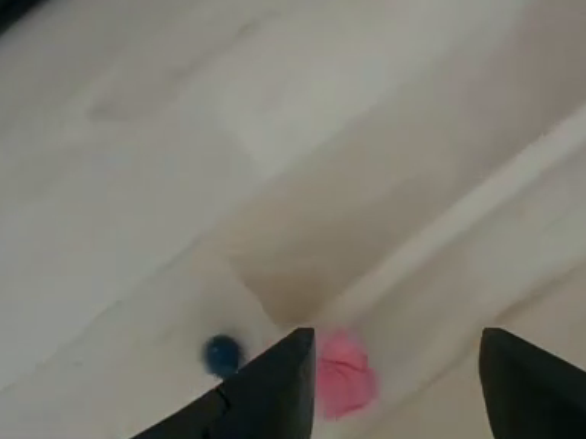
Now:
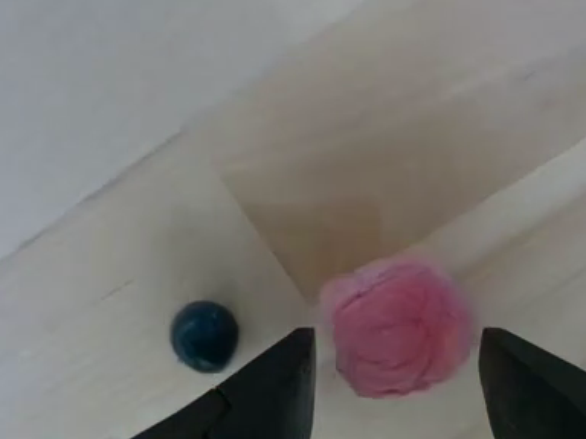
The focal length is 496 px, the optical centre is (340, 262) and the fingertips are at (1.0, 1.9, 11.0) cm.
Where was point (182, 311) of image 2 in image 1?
[207, 342]
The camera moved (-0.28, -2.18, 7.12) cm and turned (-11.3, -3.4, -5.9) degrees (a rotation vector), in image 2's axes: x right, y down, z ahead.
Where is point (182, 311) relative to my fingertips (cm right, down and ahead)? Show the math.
In image 1: (207, 342)
Lens distortion: small
Corrected for the turn = (207, 342) rotated by (11.3, 3.4, 5.9) degrees = (237, 231)
Disparity in y = 231 − 311 = -80 px
Pixels from centre = 231 − 262 = -31 px
Depth = (focal length × move down − pixels from centre × move ahead) ÷ disparity = (496 × (-2.18) − (-31) × 7.12) ÷ (-80) = (-1081.28 − (-220.72)) ÷ (-80) = -860.56 ÷ (-80) = 10.8 cm
Right of the camera = (x − centre x) × depth ÷ focal length = (182 − 340) × 10.8 ÷ 496 = -3.4 cm
Down from the camera = (y − centre y) × depth ÷ focal length = (311 − 262) × 10.8 ÷ 496 = 1.1 cm
From the fingertips = (right, down, depth) − fingertips = (-3.4, 1.1, 10.8) − (1.0, 1.9, 11.0) = (-4.4, -0.8, -0.2) cm
Between the fingers? maybe
